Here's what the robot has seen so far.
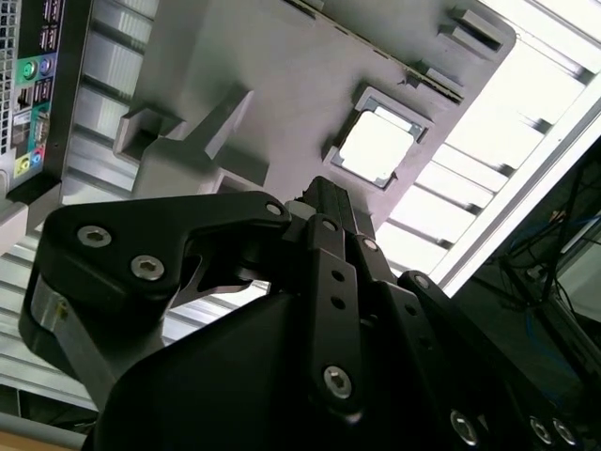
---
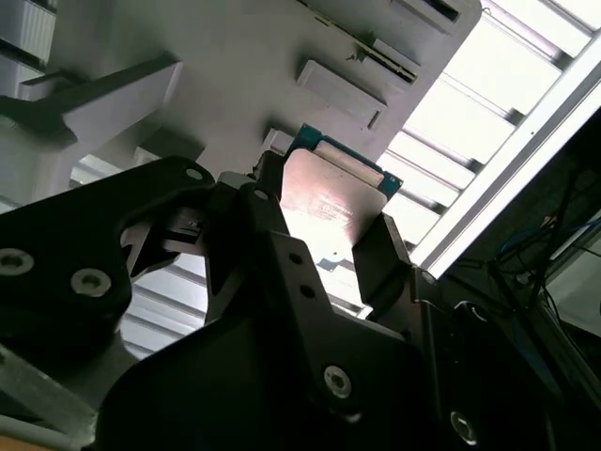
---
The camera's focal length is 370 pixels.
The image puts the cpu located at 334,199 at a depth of 150 millimeters.
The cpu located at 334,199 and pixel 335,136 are 114 millimeters apart.
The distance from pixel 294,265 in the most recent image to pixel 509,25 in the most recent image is 222 millimeters.
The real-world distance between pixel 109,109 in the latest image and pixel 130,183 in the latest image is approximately 92 millimeters.
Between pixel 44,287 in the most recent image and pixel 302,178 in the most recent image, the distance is 99 millimeters.
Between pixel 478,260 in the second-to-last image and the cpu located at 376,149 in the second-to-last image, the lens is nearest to the cpu located at 376,149 in the second-to-last image.
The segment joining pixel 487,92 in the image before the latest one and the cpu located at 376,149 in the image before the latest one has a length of 90 millimeters.
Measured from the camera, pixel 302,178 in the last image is 145 millimeters away.
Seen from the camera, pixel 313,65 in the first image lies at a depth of 255 millimeters.
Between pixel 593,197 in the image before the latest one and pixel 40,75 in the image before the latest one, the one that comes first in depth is pixel 40,75 in the image before the latest one.
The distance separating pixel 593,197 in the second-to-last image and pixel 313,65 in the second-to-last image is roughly 1278 millimeters.
